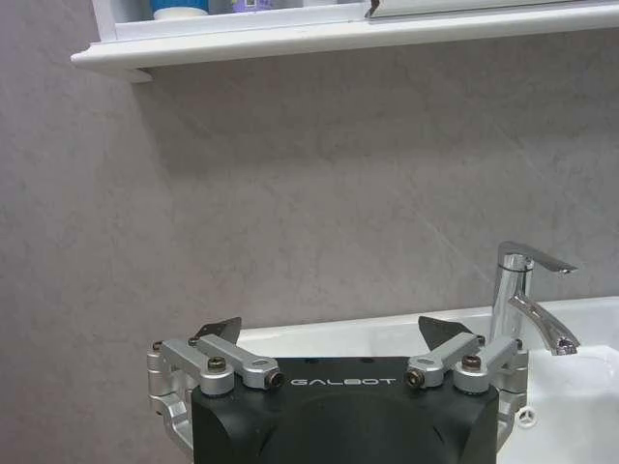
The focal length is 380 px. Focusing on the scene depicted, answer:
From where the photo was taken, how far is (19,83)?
491 millimetres

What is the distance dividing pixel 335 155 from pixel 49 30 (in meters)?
0.394

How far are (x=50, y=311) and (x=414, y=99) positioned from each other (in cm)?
61.7

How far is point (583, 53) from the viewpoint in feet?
1.627

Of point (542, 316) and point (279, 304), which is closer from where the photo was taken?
point (542, 316)

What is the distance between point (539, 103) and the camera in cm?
51.2

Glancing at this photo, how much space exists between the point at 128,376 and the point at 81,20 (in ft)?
1.690

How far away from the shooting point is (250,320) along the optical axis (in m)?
0.586

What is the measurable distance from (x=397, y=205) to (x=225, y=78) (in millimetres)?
289

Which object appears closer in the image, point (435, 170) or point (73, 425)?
point (435, 170)

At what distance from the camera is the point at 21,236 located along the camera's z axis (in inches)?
21.42

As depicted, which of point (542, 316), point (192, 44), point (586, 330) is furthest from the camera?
point (586, 330)

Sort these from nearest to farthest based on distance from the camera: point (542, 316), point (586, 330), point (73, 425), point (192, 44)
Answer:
point (192, 44) → point (542, 316) → point (586, 330) → point (73, 425)

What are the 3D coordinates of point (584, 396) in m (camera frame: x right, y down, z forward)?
(0.358, 0.210, 0.493)

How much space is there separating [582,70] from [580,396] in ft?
1.417

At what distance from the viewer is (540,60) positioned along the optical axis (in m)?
0.497

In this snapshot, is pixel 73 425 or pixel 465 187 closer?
pixel 465 187

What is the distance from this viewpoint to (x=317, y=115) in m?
0.508

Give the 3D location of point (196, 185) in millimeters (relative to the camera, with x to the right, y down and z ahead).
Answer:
(-159, -72, 529)

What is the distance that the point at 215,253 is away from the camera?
556 millimetres

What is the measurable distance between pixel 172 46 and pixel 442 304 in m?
0.497

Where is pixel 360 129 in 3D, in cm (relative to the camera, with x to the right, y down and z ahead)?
(6.7, -14.5, 51.4)

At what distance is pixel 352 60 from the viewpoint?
49.0cm
